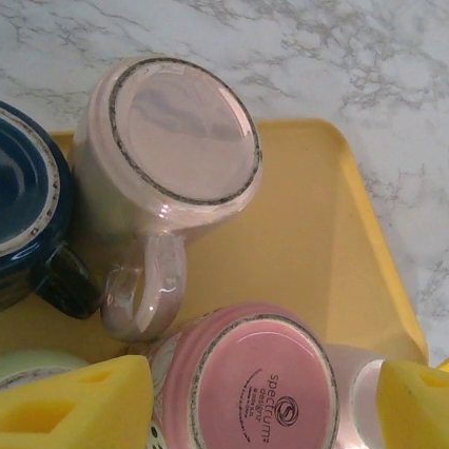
The pink ghost-pattern mug at 254,405, compared to the pale pink mug at 180,138, appears on the right side in the image.
best vertical move in the frame to get closer to the pale pink mug at 180,138: up
Vertical direction of the pale pink mug at 180,138 from the pink ghost-pattern mug at 254,405 in the frame: up
